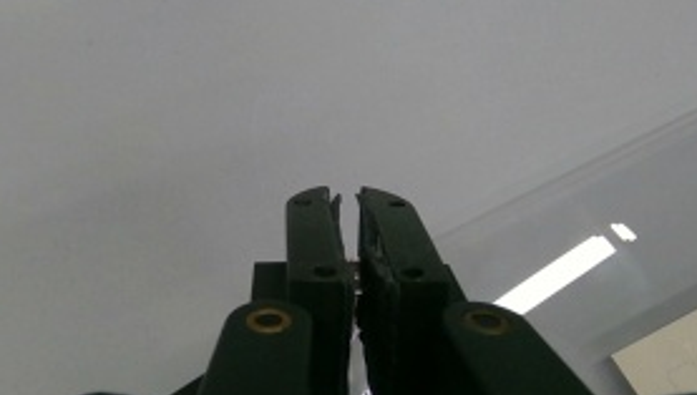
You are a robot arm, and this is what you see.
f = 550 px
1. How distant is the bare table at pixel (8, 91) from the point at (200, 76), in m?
about 0.058m
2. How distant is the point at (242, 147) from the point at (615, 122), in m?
about 0.121m
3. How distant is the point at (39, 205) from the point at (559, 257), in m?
about 0.151m
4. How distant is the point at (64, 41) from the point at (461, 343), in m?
about 0.157m
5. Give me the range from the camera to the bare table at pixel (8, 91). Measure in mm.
about 157mm
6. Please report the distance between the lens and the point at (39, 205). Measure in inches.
about 5.7in
